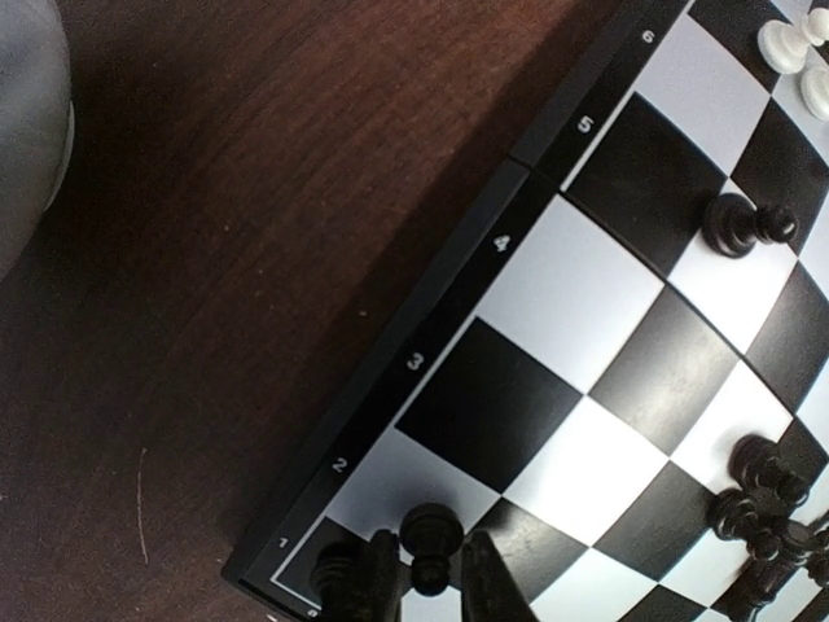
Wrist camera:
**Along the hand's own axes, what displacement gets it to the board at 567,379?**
right 3.1 cm, then up 3.6 cm, then forward 1.8 cm

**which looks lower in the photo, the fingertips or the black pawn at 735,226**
the fingertips

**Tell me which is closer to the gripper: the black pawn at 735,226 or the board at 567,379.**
the board

